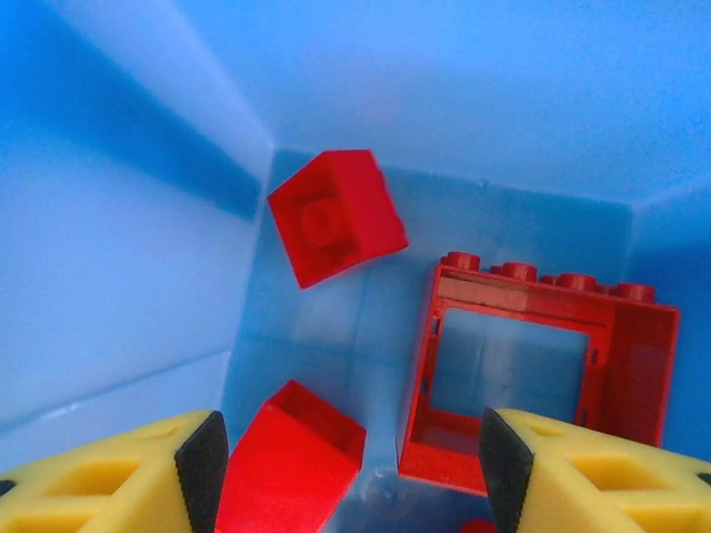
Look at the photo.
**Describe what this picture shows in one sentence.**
A gripper with yellow and black fingers is above a blue bin holding red toy building bricks, including one shaped like a window frame.

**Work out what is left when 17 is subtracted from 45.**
Subtracting 17 from 45 leaves 28.

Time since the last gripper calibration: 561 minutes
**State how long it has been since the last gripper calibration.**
561 minutes

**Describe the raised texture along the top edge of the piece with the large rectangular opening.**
A row of round studs

**What distance separates the tilted red brick at pixel (291, 461) from the camera, in centimetres? No need to be exact.**
12 centimetres

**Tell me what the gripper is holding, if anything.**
Nothing

**The spot at pixel (677, 399) is how far from the camera, in centimetres? No need to be exact.**
11 centimetres

